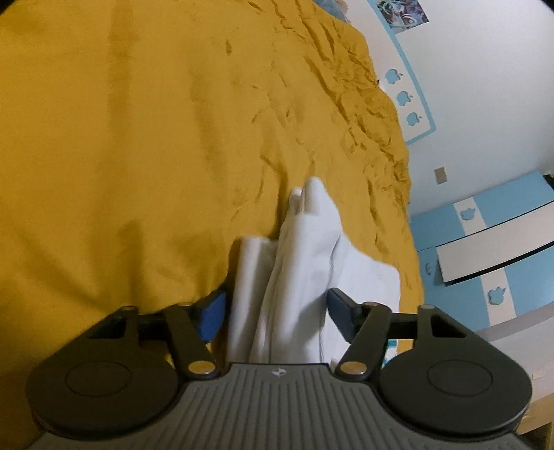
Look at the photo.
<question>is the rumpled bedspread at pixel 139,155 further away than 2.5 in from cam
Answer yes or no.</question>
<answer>yes</answer>
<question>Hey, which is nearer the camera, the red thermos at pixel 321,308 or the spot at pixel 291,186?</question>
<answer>red thermos not found</answer>
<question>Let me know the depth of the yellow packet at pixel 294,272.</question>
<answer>no yellow packet in view</answer>
